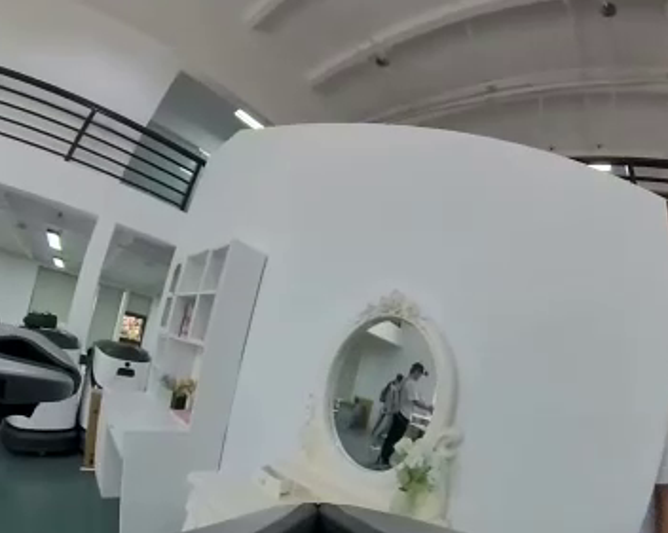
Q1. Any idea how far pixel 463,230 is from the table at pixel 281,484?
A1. approx 121 cm

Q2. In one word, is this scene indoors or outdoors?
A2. Indoors

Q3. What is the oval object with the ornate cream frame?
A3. A mirror

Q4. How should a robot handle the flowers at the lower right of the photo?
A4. Grip the container they stand in gently and keep it upright, without squeezing the petals.

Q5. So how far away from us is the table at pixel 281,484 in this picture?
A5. It's about 85 cm away.

